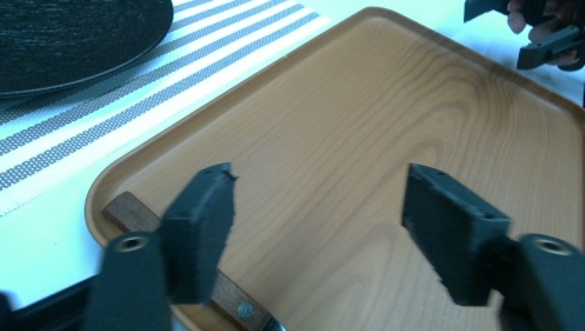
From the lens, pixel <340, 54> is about 297 millimeters away.
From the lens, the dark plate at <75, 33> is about 232 millimeters away.
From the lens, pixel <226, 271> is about 155 millimeters away.
